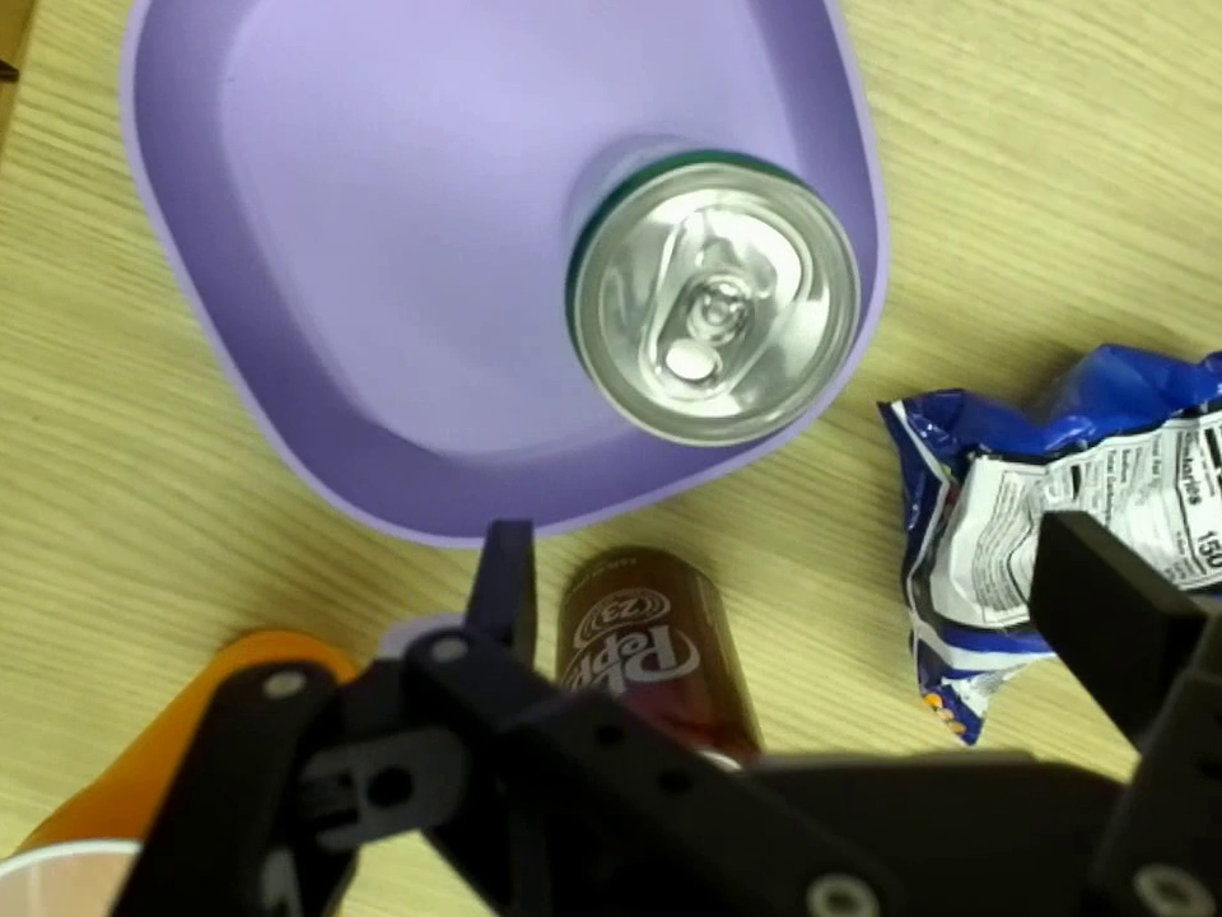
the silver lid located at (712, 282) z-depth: 17.0 centimeters
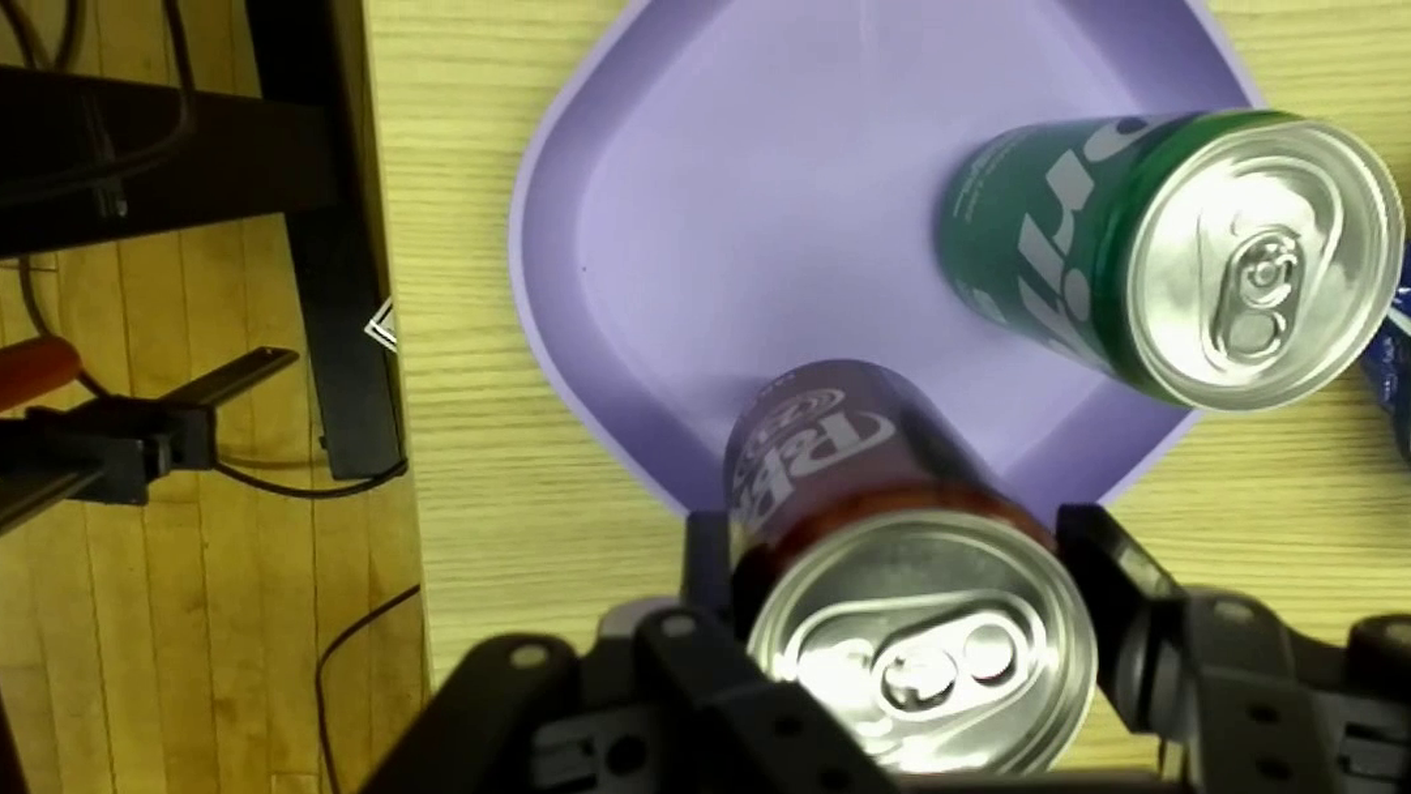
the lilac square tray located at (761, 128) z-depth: 26.0 centimeters
